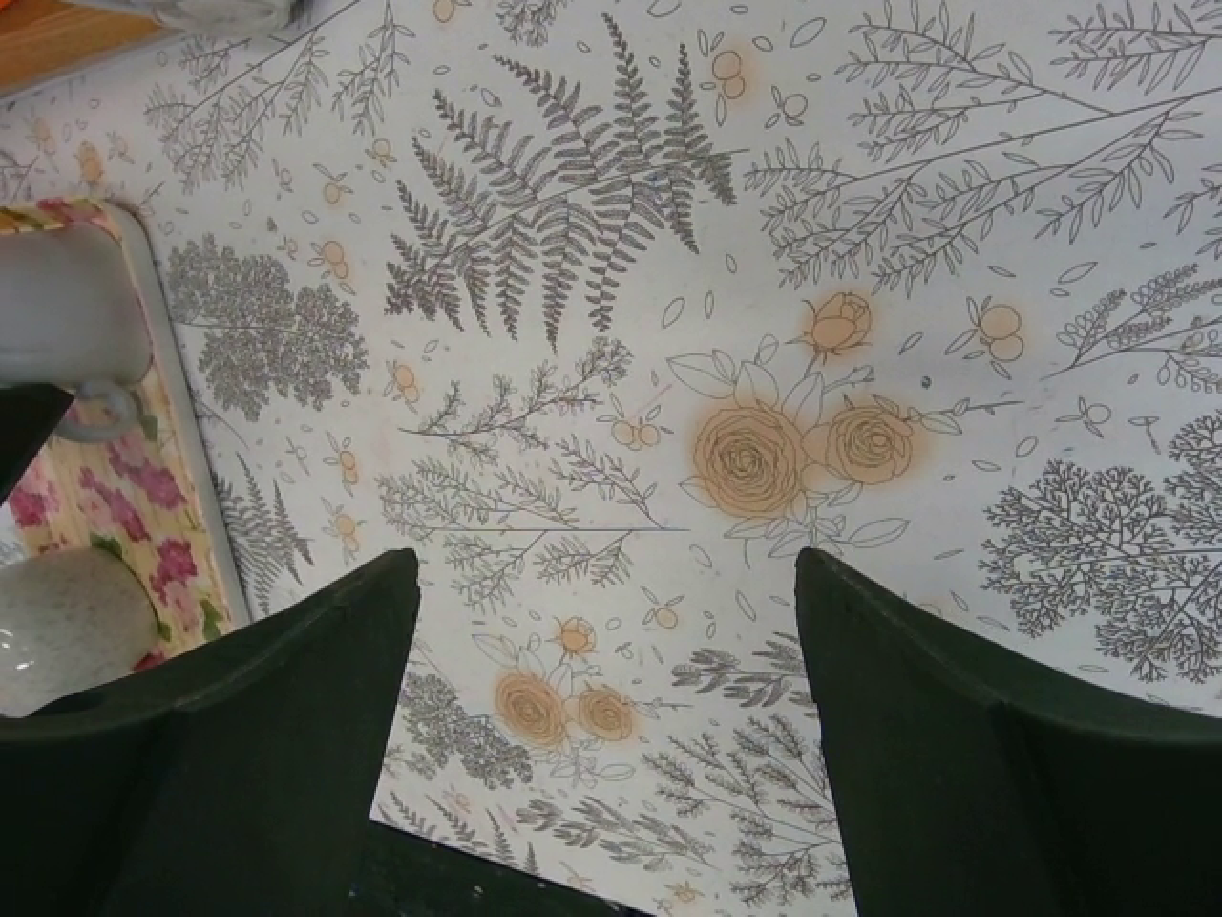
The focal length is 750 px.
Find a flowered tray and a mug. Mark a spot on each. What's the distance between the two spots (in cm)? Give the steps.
Flowered tray: pixel (134, 495), depth: about 44.5 cm
Mug: pixel (73, 333), depth: about 35.0 cm
Difference in the image plane: about 8.6 cm
Depth difference = 44.5 - 35.0 = 9.5 cm
Distance = sqrt(difference in the image plane^2 + depth difference^2) = sqrt(8.6^2 + 9.5^2) = 12.8 cm
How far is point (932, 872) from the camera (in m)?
0.086
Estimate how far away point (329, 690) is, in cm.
10.2
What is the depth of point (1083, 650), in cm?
22.9
